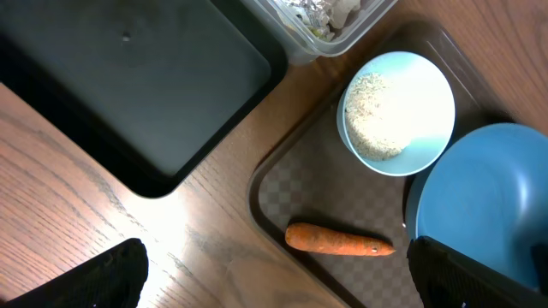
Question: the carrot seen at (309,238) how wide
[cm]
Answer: My estimate is 2.3cm.

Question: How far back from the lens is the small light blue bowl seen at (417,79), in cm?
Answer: 28.8cm or so.

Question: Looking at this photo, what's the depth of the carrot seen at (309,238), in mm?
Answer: 280mm, roughly.

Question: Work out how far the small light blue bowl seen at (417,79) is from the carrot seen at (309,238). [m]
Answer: I'd say 0.198m.

